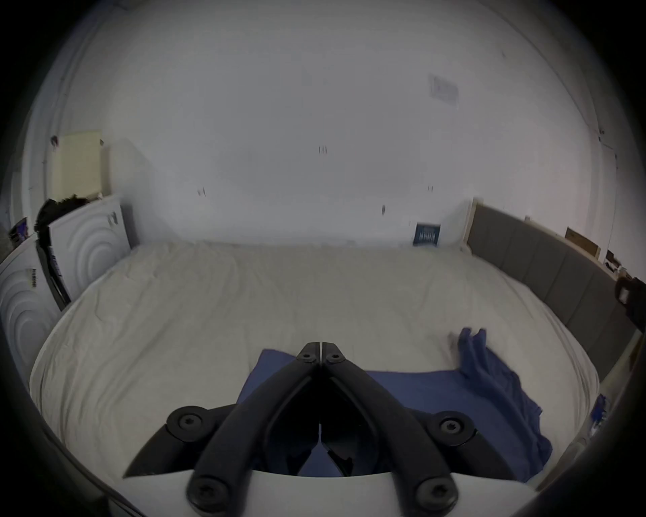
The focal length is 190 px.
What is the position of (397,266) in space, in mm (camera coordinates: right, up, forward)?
(304, -27, 744)

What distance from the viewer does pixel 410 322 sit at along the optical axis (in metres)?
0.448

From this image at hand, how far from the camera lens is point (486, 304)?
49.3 cm

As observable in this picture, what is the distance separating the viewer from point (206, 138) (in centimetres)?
72.7

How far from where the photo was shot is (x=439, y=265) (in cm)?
75.8

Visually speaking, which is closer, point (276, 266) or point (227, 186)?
point (276, 266)

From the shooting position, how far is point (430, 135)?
2.574 feet

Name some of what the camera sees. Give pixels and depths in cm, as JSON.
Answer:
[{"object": "shirt", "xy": [438, 387], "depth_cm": 27.7}]

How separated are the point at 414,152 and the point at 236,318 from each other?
3.495 ft

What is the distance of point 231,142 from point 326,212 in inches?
23.93

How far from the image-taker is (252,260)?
0.719 metres

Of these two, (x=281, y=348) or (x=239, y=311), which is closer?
(x=281, y=348)

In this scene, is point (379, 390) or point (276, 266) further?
point (276, 266)

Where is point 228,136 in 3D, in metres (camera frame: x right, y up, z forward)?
(-0.465, 0.603, 0.742)

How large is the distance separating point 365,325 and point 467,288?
0.463m

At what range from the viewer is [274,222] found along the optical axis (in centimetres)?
94.9

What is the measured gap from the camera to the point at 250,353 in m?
0.345

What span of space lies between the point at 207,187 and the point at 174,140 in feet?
1.197
